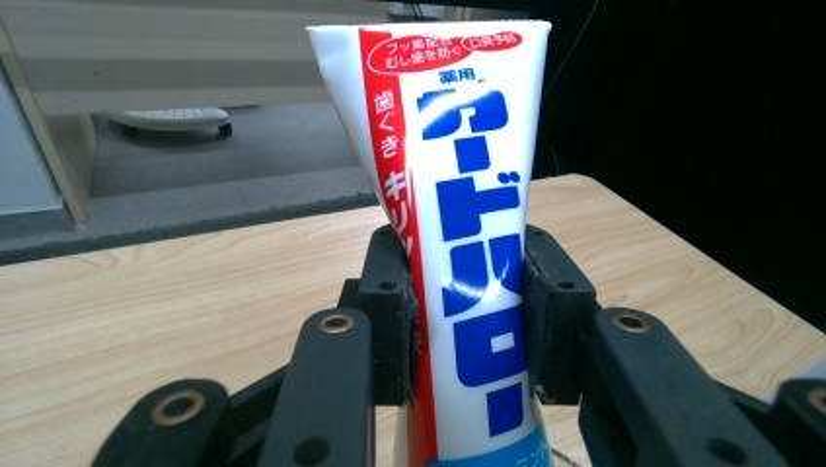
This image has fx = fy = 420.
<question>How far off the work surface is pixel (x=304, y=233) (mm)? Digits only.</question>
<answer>0</answer>
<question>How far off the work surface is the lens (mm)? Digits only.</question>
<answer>229</answer>
